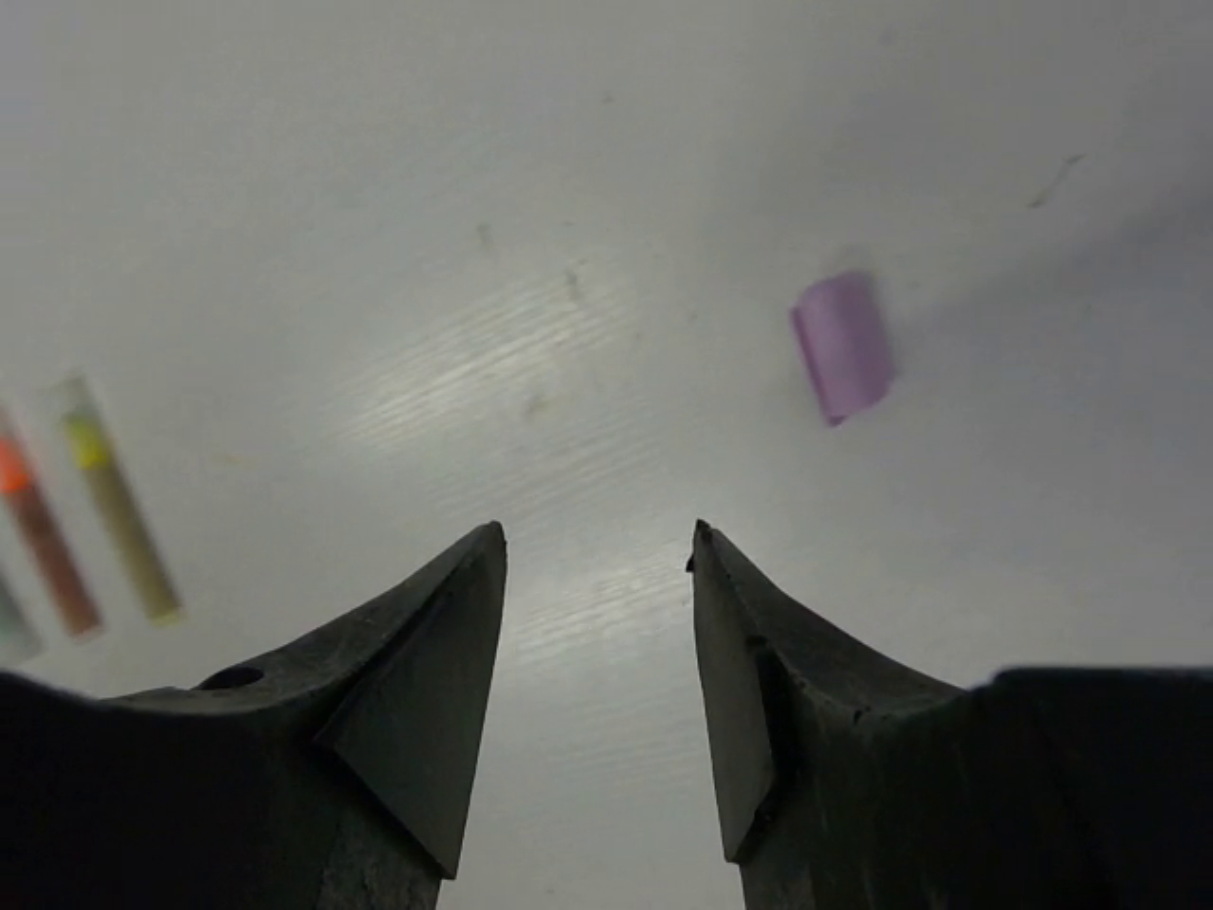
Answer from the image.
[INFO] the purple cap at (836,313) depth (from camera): 23 centimeters
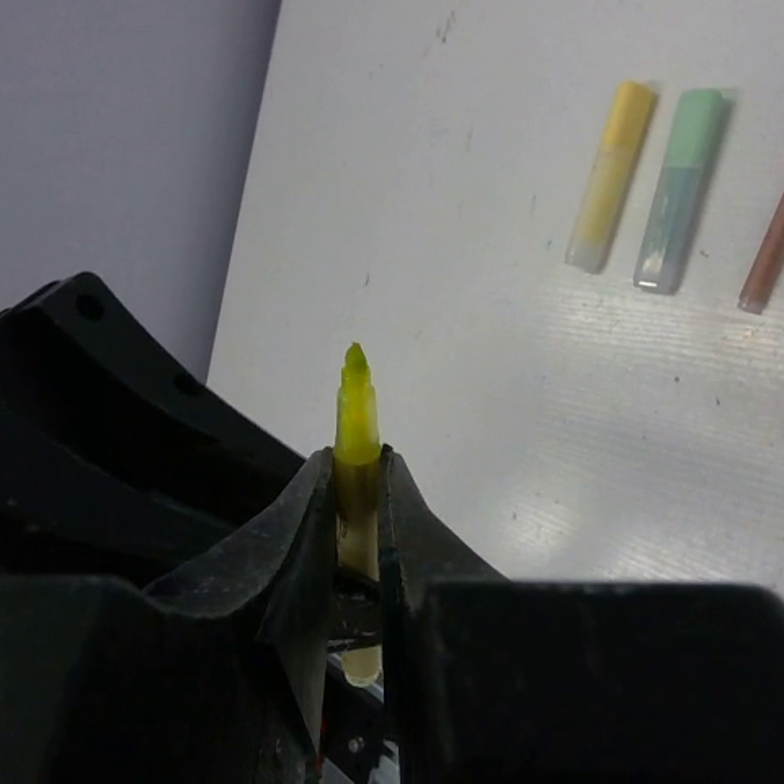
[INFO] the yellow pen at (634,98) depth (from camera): 40 centimeters
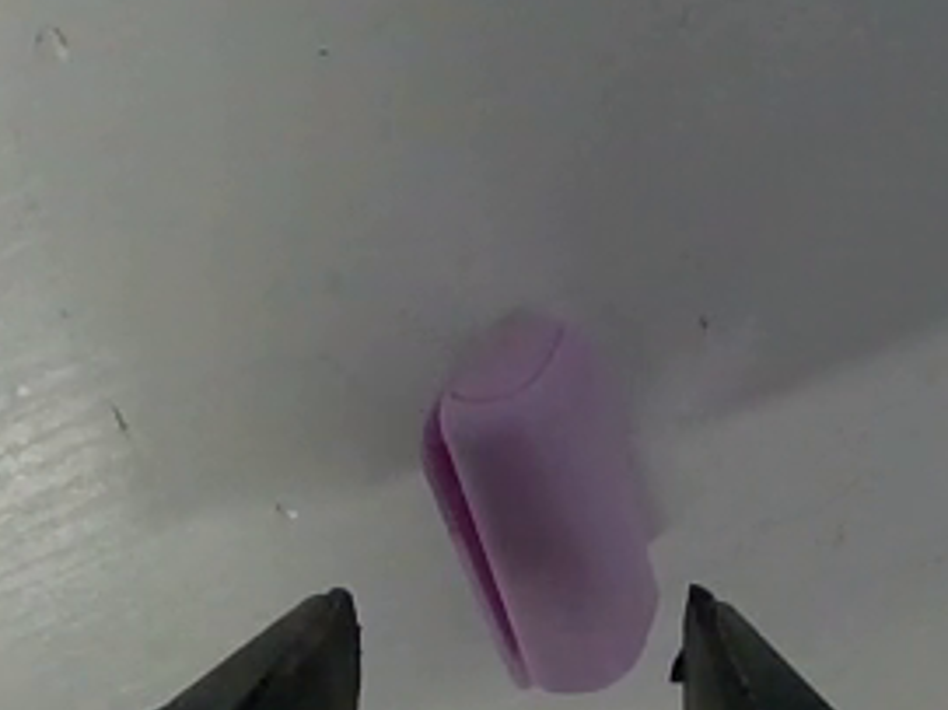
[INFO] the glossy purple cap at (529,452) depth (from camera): 15 centimeters
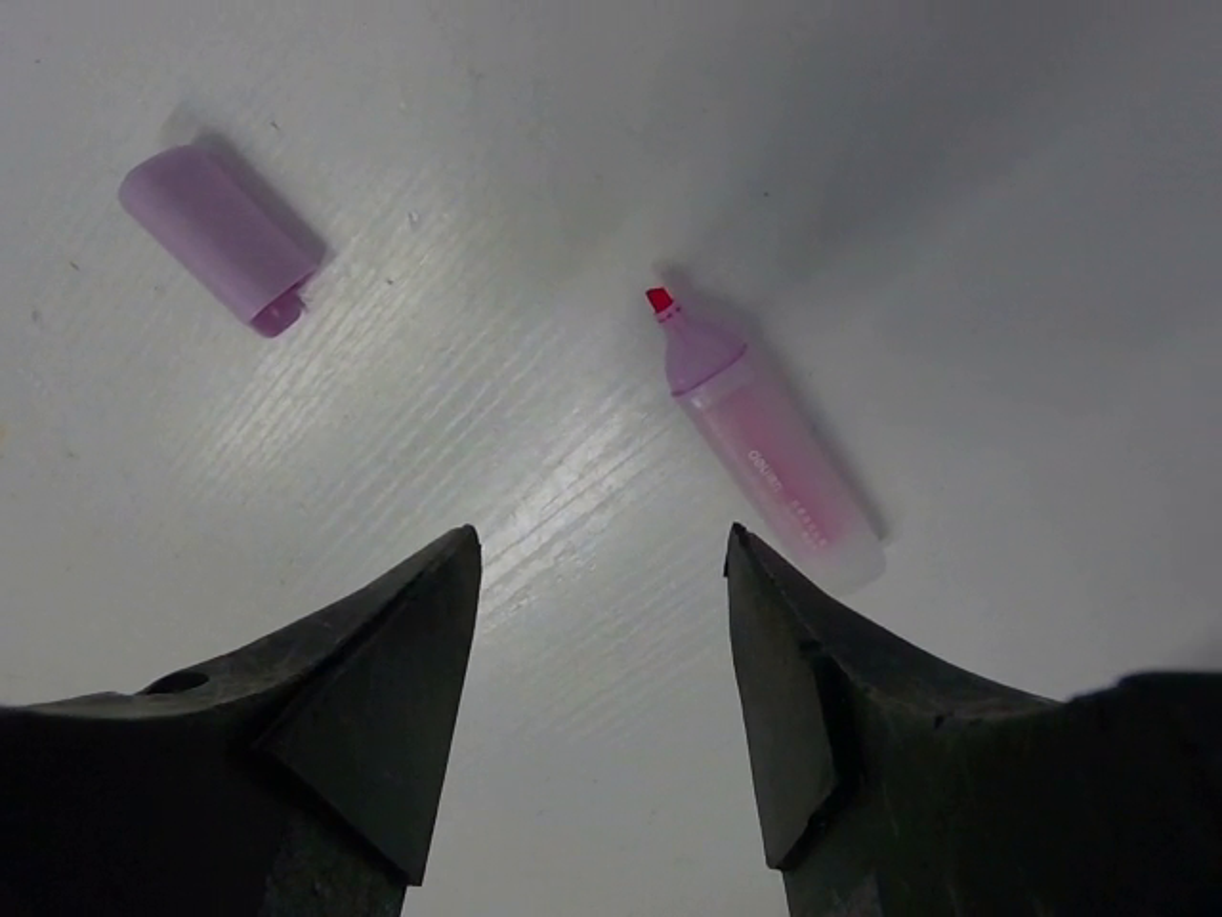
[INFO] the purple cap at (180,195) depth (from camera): 17 centimeters
